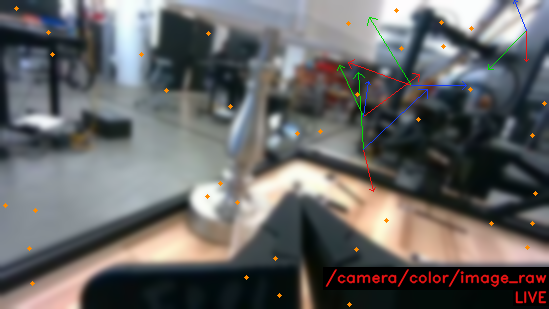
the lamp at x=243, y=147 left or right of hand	Left.
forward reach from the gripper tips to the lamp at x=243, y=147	267 millimeters.
